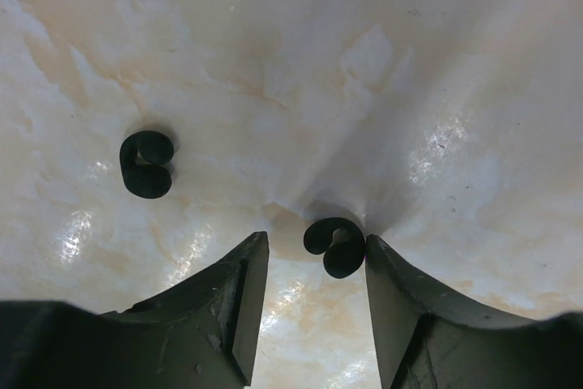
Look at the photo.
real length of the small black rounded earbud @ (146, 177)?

27 mm.

